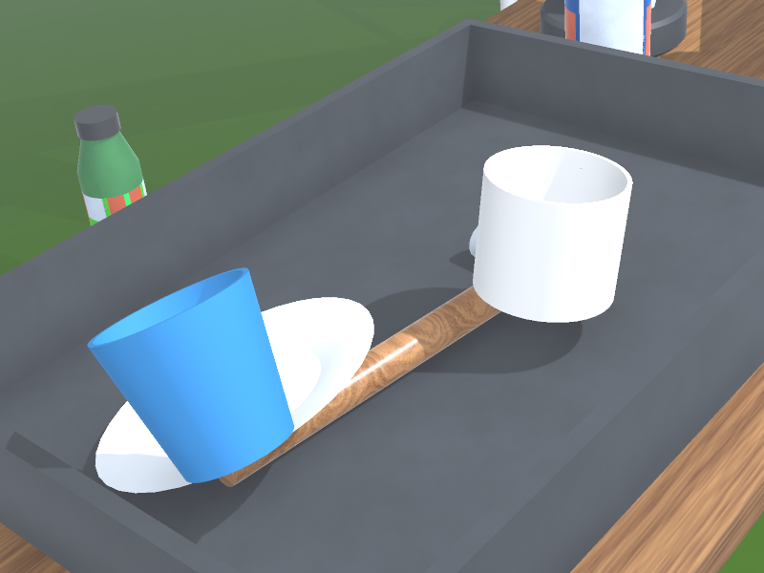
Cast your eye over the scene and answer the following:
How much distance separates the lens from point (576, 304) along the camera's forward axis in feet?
2.466

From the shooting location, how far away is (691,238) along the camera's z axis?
89.0 centimetres

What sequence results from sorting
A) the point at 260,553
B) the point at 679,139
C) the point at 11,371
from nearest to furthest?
the point at 260,553, the point at 11,371, the point at 679,139

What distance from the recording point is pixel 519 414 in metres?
0.742

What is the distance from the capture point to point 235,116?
2.674 m

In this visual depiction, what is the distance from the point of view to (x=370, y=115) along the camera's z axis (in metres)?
1.017

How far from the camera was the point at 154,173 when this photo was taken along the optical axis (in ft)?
8.136

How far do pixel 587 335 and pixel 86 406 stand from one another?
0.327 meters

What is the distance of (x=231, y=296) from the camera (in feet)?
2.000

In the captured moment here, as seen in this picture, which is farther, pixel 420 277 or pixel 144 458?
pixel 420 277

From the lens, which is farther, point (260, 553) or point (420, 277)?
point (420, 277)

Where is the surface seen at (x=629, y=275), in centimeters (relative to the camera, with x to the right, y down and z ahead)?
(17.2, -0.8, 85.7)

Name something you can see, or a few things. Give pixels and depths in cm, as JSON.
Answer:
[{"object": "mug", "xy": [550, 238], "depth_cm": 72.8}]

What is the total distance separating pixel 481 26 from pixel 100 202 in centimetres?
39.3

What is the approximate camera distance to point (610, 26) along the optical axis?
3.429 feet

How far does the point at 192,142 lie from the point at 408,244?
1.733 metres

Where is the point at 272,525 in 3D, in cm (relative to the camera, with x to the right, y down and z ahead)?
(-6.1, 13.3, 68.3)

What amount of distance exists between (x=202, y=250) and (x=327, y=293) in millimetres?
107
